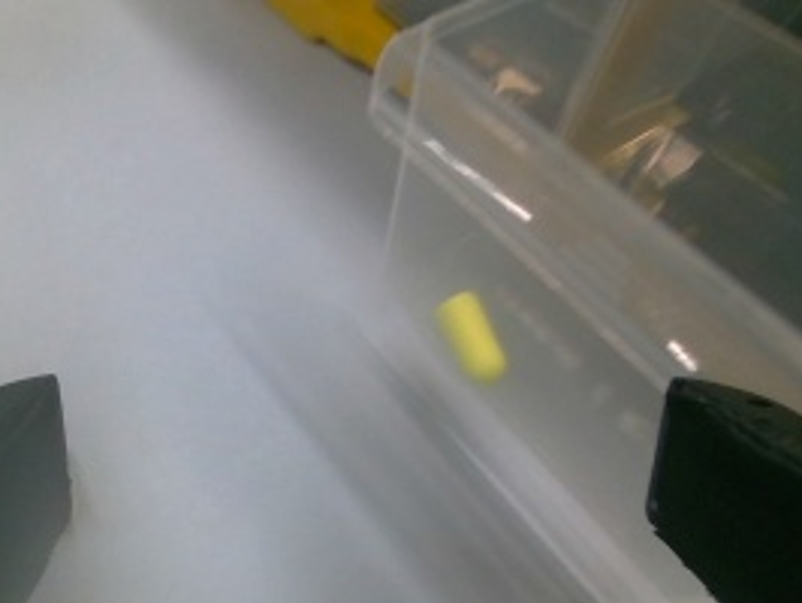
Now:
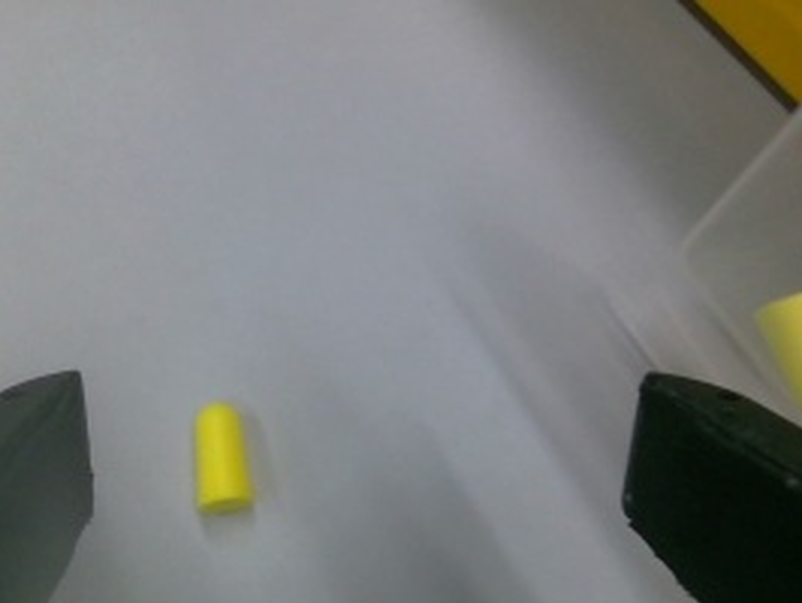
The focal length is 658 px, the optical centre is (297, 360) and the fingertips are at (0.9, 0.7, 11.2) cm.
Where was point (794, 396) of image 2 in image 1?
[467, 371]
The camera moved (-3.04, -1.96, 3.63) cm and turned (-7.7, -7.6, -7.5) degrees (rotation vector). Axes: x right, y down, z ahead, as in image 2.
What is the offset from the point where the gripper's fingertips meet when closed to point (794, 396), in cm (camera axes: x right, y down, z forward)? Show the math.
In image 1: (467, 371)
Lens distortion: small
With the camera's turn undone = (467, 371) rotated by (7.7, 7.6, 7.5) degrees = (568, 310)
Parallax in x = 568 - 794 = -226 px
Pixels from centre = 568 - 297 = 271 px
Depth = (focal length * move right - pixels from centre * move ahead) / parallax = (658 * (-3.04) - 271 * 3.63) / (-226) = (-2000.32 - 983.73) / (-226) = -2984.05 / (-226) = 13.2 cm
Right of the camera = (x - centre x) * depth / focal length = (794 - 297) * 13.2 / 658 = 10.0 cm
Down from the camera = (y - centre y) * depth / focal length = (396 - 360) * 13.2 / 658 = 0.7 cm
From the fingertips = (right, down, depth) - fingertips = (10.0, 0.7, 13.2) - (0.9, 0.7, 11.2) = (9.1, 0.0, 2.0) cm
Between the fingers? no
